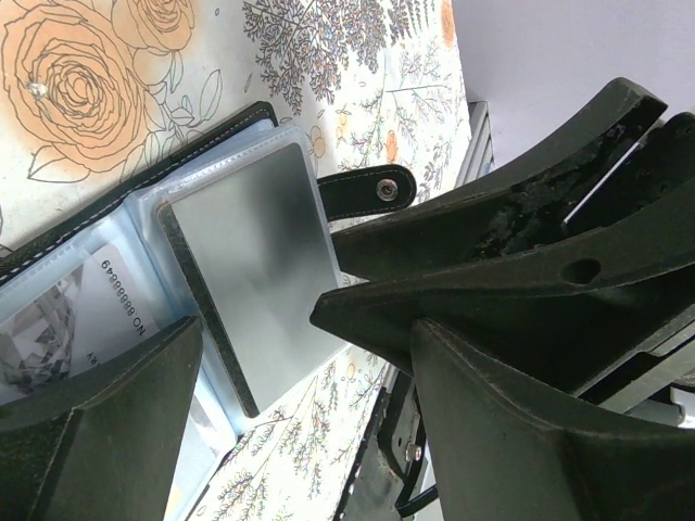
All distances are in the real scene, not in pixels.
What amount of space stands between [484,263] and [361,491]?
0.19 metres

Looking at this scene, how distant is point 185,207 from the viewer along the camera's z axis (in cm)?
13.1

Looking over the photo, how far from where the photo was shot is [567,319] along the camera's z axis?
0.470ft

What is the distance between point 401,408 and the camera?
0.31 meters

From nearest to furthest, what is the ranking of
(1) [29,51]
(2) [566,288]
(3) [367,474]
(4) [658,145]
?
1. (1) [29,51]
2. (2) [566,288]
3. (4) [658,145]
4. (3) [367,474]

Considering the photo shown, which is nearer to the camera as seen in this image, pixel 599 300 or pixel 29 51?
pixel 29 51

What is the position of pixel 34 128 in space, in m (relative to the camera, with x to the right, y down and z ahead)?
(-0.075, -0.031, 0.105)

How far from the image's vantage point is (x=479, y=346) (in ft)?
0.49

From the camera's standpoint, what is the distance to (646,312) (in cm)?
13.0

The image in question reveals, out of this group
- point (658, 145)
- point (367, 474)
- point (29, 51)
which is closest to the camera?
point (29, 51)

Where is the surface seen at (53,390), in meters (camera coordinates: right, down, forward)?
(-0.054, 0.024, 0.082)

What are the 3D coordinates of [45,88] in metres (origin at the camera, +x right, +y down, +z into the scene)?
(-0.073, -0.042, 0.107)

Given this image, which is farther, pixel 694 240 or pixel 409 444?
pixel 409 444

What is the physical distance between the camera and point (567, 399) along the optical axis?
0.09m

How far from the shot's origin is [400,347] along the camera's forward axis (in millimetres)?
156

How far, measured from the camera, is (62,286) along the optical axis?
0.350ft

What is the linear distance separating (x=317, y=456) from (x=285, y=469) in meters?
0.03

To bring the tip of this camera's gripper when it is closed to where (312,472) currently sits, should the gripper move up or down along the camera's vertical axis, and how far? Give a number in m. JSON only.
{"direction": "down", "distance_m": 0.083}

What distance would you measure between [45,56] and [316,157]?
0.13 metres

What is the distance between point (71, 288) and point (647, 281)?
149 mm

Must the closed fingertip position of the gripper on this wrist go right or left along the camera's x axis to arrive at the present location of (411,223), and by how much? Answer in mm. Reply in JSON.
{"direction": "right", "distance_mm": 36}

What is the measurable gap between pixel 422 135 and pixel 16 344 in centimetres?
31.4

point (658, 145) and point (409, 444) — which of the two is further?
point (409, 444)

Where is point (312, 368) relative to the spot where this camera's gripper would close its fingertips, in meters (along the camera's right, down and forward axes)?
(0.000, 0.021, 0.031)

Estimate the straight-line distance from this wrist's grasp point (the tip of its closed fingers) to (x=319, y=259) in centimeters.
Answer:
3.2

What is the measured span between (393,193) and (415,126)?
0.538 ft

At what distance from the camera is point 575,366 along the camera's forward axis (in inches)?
5.66
